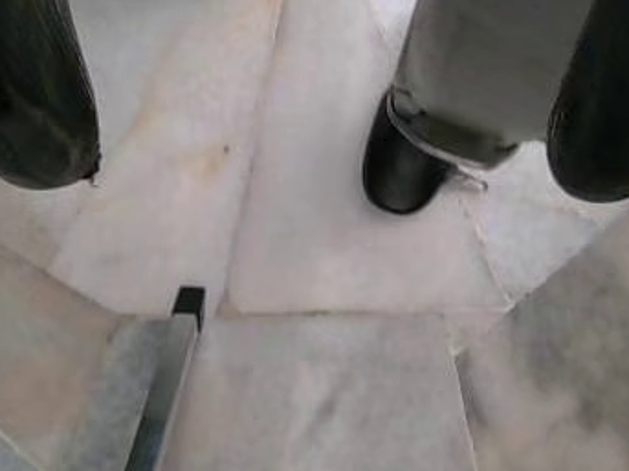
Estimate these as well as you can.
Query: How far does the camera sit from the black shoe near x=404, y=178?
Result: About 60.3 centimetres
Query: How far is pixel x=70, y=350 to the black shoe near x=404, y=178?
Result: About 31.4 centimetres
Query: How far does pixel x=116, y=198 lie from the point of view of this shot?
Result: About 62.4 centimetres
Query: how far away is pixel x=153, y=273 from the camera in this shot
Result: About 62.0 centimetres
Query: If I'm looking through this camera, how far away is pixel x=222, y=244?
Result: About 61.9 centimetres
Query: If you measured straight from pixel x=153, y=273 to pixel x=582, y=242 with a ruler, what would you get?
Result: About 36.0 centimetres
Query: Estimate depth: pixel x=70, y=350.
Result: About 61.9 centimetres
